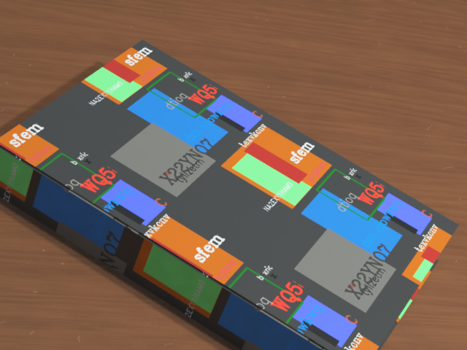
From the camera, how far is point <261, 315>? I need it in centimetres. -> 53.8
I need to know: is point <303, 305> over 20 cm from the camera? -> yes
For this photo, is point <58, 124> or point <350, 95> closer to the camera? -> point <58, 124>
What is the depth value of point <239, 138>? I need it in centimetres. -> 63.0
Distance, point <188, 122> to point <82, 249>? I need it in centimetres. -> 9.6
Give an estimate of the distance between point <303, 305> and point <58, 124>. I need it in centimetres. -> 15.0
